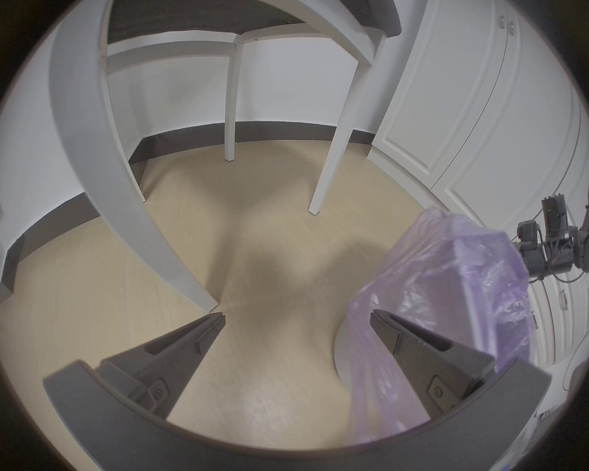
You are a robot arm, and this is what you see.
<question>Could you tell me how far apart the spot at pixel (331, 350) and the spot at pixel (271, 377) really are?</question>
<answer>roughly 0.109 meters</answer>
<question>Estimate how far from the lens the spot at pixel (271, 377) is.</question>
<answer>roughly 0.192 meters</answer>
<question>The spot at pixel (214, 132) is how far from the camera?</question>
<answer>roughly 0.533 meters</answer>
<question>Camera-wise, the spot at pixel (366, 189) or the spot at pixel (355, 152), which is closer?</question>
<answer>the spot at pixel (366, 189)</answer>
